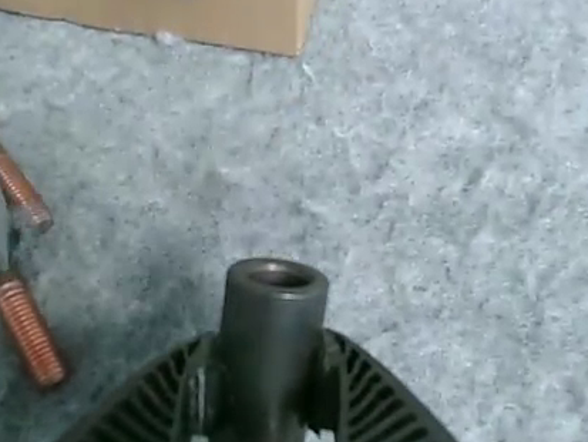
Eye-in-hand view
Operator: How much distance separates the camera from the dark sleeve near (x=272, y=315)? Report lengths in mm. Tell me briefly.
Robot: The distance from the camera to the dark sleeve near (x=272, y=315) is 113 mm.
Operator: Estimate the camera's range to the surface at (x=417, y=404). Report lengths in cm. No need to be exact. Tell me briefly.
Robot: The depth of the surface at (x=417, y=404) is 10 cm.
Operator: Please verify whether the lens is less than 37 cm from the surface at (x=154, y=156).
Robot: Yes.
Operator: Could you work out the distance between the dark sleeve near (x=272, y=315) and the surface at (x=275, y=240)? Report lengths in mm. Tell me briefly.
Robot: From the dark sleeve near (x=272, y=315) to the surface at (x=275, y=240) it is 75 mm.
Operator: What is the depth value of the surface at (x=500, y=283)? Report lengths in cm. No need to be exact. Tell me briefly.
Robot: Seen from the camera, the surface at (x=500, y=283) lies at a depth of 18 cm.
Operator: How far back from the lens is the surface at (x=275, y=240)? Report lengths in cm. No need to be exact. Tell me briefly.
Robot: The surface at (x=275, y=240) appears at a camera distance of 19 cm.
